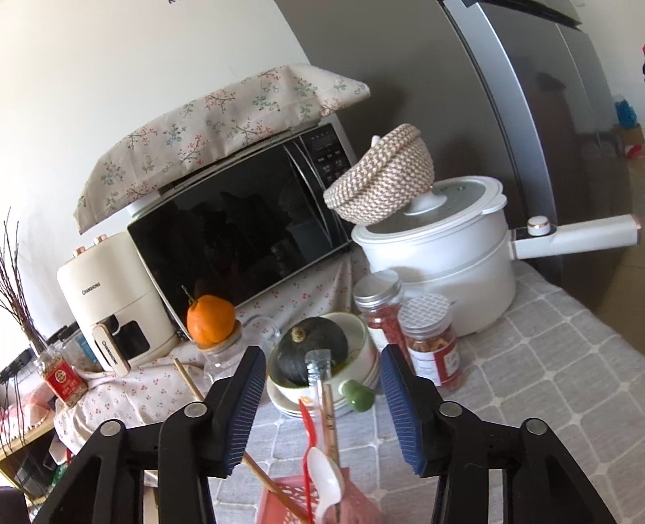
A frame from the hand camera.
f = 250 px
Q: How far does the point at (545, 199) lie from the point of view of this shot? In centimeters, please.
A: Looks like 40.3 centimeters.
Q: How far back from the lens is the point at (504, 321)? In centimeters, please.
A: Close to 37.0 centimeters.
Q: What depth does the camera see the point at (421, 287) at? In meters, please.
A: 0.356 meters from the camera.
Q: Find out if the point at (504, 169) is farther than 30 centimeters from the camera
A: Yes.
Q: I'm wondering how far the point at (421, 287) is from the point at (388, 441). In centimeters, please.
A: Around 19.3 centimeters, point to point.
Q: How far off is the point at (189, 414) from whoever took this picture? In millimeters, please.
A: The point at (189, 414) sits about 70 millimeters away.
